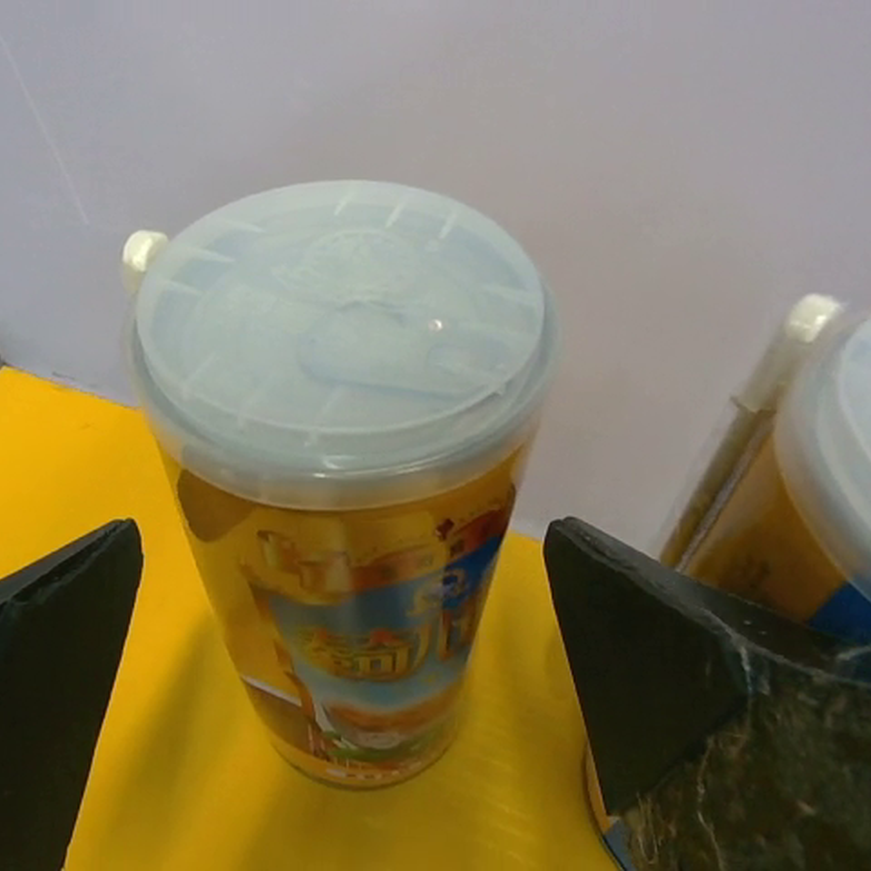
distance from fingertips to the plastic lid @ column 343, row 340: 0.062 meters.
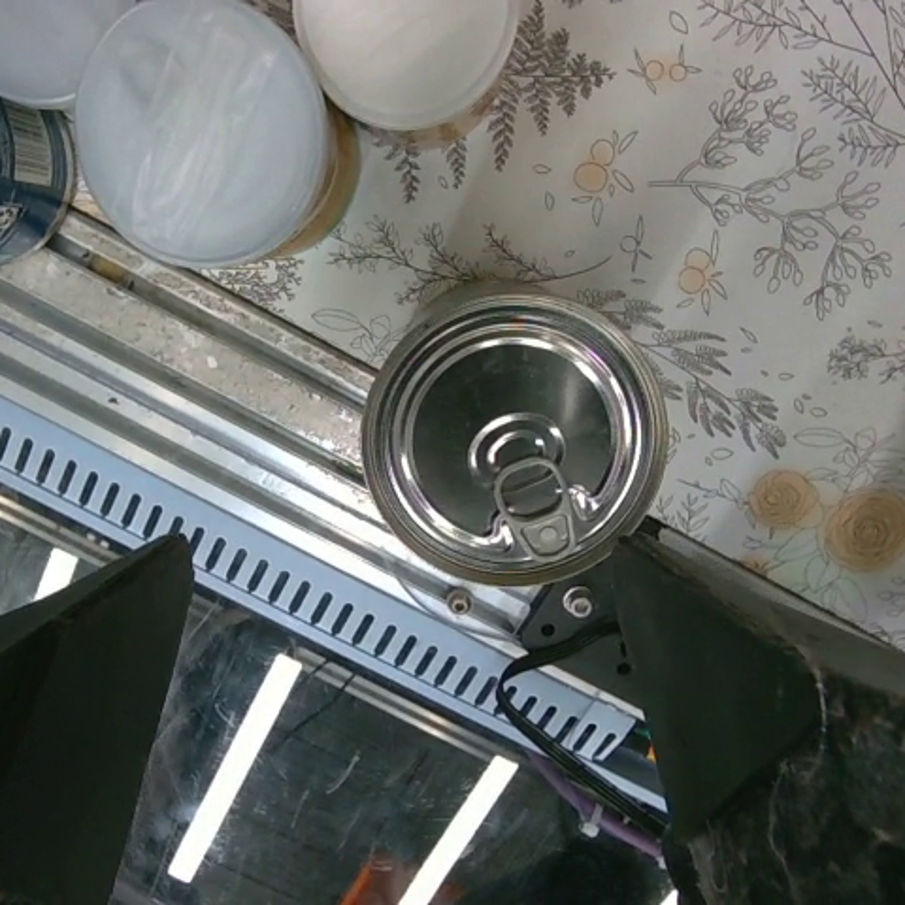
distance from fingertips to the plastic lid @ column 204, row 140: 0.141 meters.
